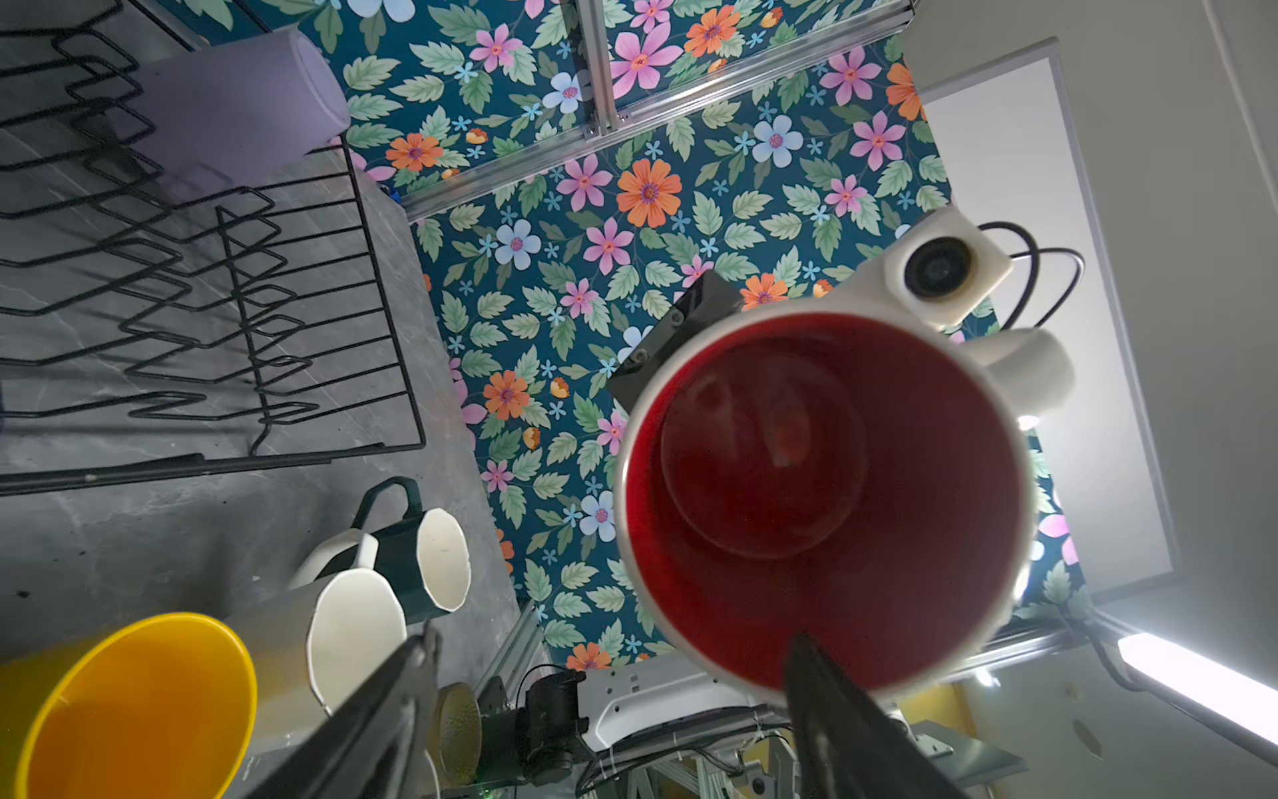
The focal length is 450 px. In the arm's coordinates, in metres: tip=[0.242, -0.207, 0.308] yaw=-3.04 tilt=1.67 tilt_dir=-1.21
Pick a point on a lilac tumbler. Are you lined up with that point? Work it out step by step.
Lilac tumbler: pixel (241, 104)
Going straight down, the gripper lands at: (609, 662)
Gap right in the image ≈ -0.273 m
Gap up in the image ≈ 0.249 m
Image right, in the arm's axes = (cos(yaw), sin(yaw)) = (cos(-3.04), sin(-3.04)) = (-0.995, -0.101)
Image up, in the arm's axes = (-sin(yaw), cos(yaw)) = (0.101, -0.995)
Move = gap right * image right + gap up * image up = -0.273 * (-0.995, -0.101) + 0.249 * (0.101, -0.995) = (0.297, -0.220) m
Target = tip + move = (0.242, -0.207) + (0.297, -0.220) = (0.539, -0.427) m
Distance to move = sqrt(0.297^2 + (-0.220)^2) = 0.370 m
Lined up (within 0.02 m)? 0.370 >= 0.02, so no
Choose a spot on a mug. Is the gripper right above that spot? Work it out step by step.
Mug: pixel (343, 636)
Going straight down, the gripper lands at: (609, 662)
Gap right in the image ≈ 0.061 m (measured in the arm's xy plane; from this camera angle, the point appears left of the landing spot)
Gap up in the image ≈ 0.192 m
Image right, in the arm's axes = (cos(yaw), sin(yaw)) = (cos(-3.04), sin(-3.04)) = (-0.995, -0.101)
Image up, in the arm's axes = (-sin(yaw), cos(yaw)) = (0.101, -0.995)
Move = gap right * image right + gap up * image up = 0.061 * (-0.995, -0.101) + 0.192 * (0.101, -0.995) = (-0.041, -0.197) m
Target = tip + move = (0.242, -0.207) + (-0.041, -0.197) = (0.201, -0.404) m
Distance to move = sqrt((-0.041)^2 + (-0.197)^2) = 0.201 m
Lined up (within 0.02 m)? 0.201 >= 0.02, so no
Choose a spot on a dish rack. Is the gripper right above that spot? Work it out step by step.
Dish rack: pixel (140, 314)
Going straight down, the gripper lands at: (609, 662)
Gap right in the image ≈ -0.172 m
Gap up in the image ≈ 0.214 m
Image right, in the arm's axes = (cos(yaw), sin(yaw)) = (cos(-3.04), sin(-3.04)) = (-0.995, -0.101)
Image up, in the arm's axes = (-sin(yaw), cos(yaw)) = (0.101, -0.995)
Move = gap right * image right + gap up * image up = -0.172 * (-0.995, -0.101) + 0.214 * (0.101, -0.995) = (0.193, -0.196) m
Target = tip + move = (0.242, -0.207) + (0.193, -0.196) = (0.435, -0.403) m
Distance to move = sqrt(0.193^2 + (-0.196)^2) = 0.275 m
Lined up (within 0.02 m)? 0.275 >= 0.02, so no
